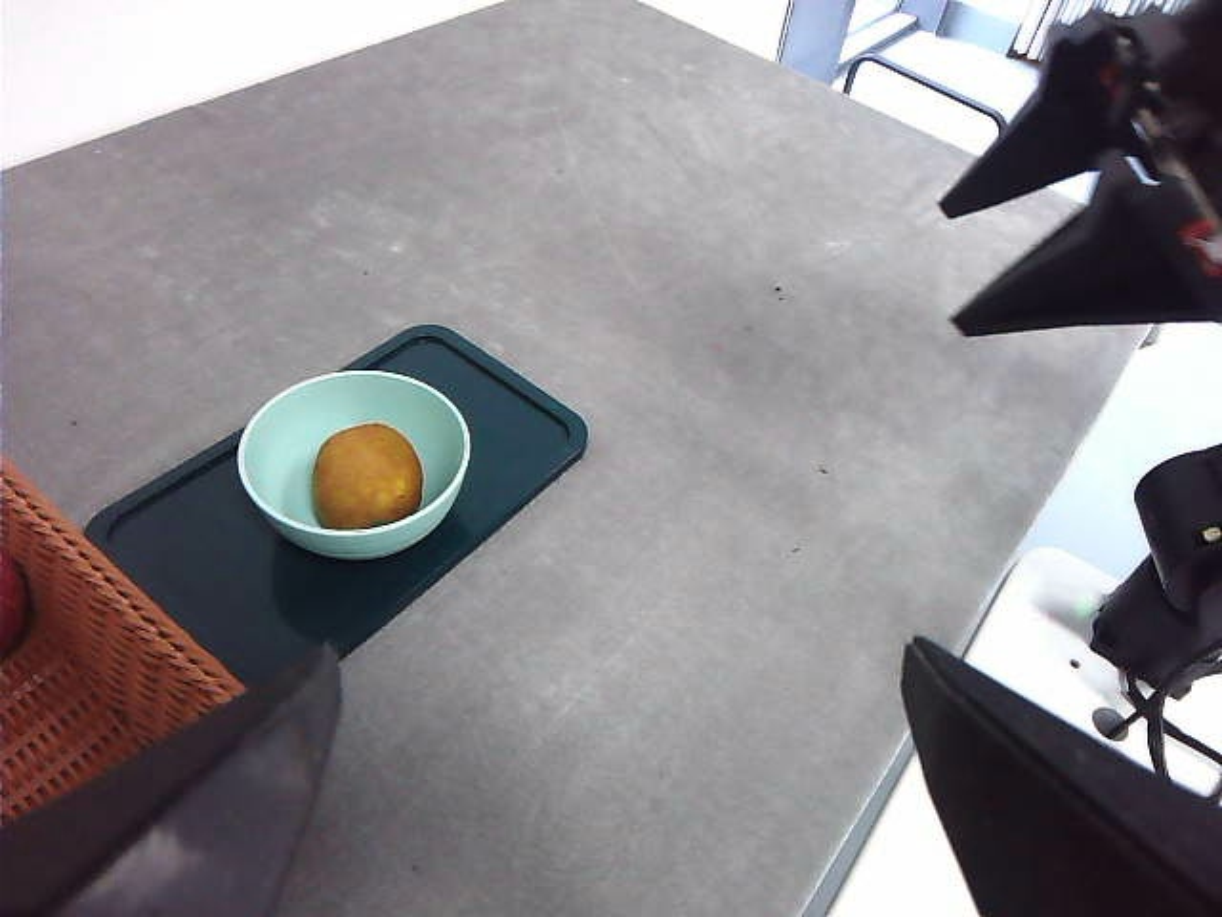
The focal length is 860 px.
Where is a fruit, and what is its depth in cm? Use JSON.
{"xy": [367, 469], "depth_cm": 47.7}
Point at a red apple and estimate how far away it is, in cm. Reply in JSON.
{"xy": [14, 597], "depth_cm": 40.1}
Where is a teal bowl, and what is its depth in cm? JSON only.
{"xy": [281, 440], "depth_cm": 49.2}
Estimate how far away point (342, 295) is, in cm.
64.6
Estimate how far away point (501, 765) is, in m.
0.426
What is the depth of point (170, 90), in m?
0.773
